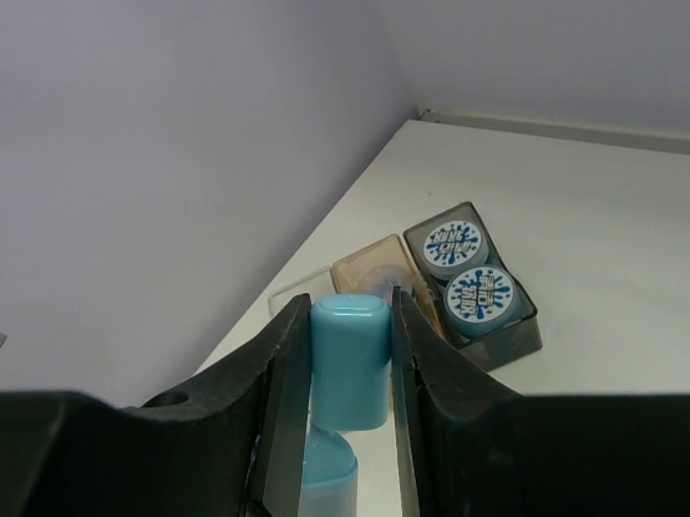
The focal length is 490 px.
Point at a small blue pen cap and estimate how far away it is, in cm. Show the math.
Pixel: (349, 323)
Opposite edges: (350, 295), (350, 430)
Span in pixels = 430 - 295 = 135 px
Physical span ~ 3.7 cm
Distance from the camera = focal length * physical span / span in pixels = 490 * 3.7 / 135 = 13.4 cm
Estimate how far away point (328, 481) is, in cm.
16.1
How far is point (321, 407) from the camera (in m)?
0.14
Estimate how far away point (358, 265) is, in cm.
53.3
